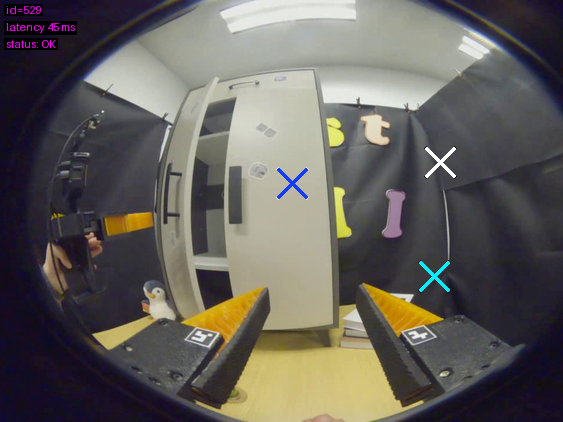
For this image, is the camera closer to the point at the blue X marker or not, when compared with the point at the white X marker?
Yes
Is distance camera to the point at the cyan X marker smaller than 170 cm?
Yes
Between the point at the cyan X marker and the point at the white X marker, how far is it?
Approx. 79.3 cm
